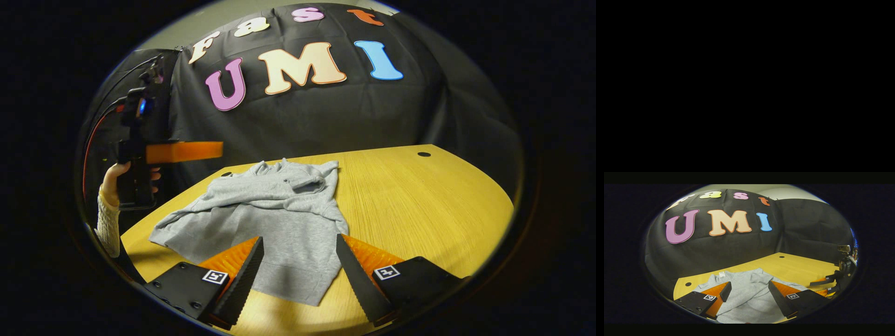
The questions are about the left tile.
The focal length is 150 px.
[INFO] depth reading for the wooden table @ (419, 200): 22.6 centimeters
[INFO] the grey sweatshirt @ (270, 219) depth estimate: 29.1 centimeters
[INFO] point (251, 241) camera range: 12.9 centimeters
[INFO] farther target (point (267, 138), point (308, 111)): point (267, 138)
